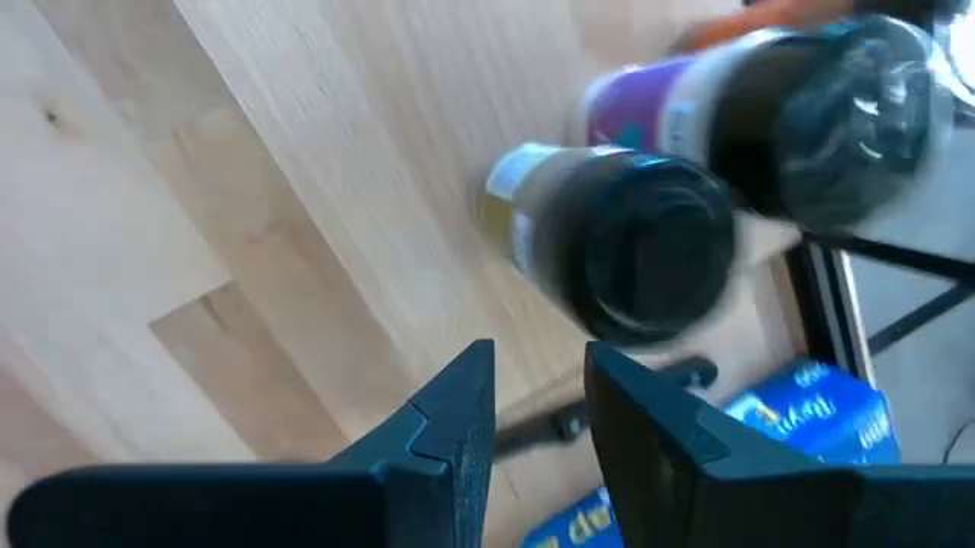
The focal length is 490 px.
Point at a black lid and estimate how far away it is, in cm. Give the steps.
Pixel: (651, 253)
Endpoints: (629, 345), (675, 159)
Size in the image = sqrt((675 - 629)^2 + (345 - 159)^2) = 192 px
Physical size: about 4.1 cm
Depth = focal length * physical size / size in the image = 490 * 4.1 / 192 = 10.5 cm
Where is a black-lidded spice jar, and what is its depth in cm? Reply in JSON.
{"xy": [607, 218], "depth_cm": 10.0}
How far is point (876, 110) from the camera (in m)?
0.101
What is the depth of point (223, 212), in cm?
21.9
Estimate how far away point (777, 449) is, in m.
0.060
